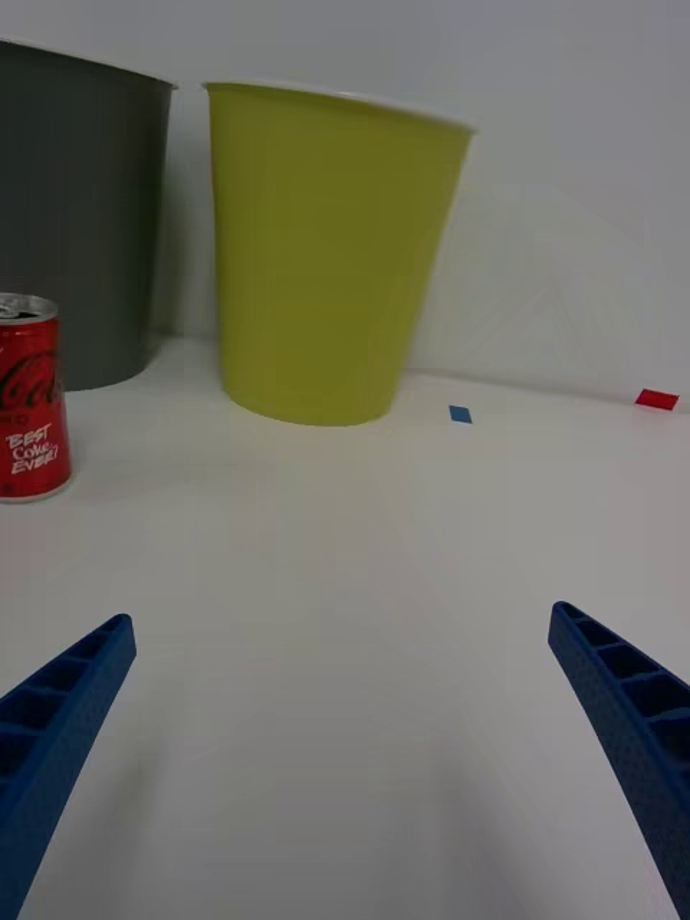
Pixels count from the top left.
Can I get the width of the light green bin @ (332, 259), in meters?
0.170 meters

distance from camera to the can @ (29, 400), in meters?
0.285 meters

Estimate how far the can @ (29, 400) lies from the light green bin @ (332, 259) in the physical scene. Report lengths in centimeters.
21.6 centimeters

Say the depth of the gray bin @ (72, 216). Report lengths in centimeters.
38.5 centimeters

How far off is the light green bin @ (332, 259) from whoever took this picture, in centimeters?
39.3 centimeters

